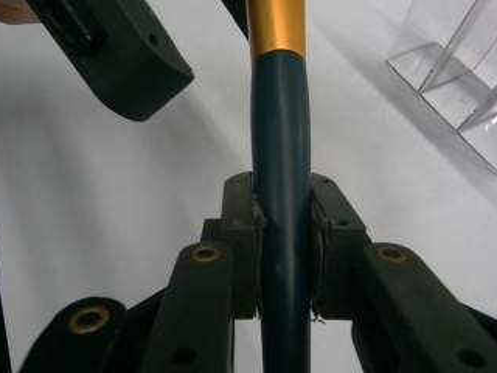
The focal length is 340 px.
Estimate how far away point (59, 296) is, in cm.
18.5
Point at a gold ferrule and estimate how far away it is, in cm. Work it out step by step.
Location: (275, 16)
Opposite edges: (249, 30), (304, 28)
Size in the image = √((304 - 249)² + (30 - 28)²) = 55 px
Real size ≈ 1.5 cm
Depth = focal length × real size / size in the image = 340 × 1.5 / 55 = 9.3 cm
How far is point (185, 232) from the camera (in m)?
0.204
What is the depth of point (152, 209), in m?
0.211
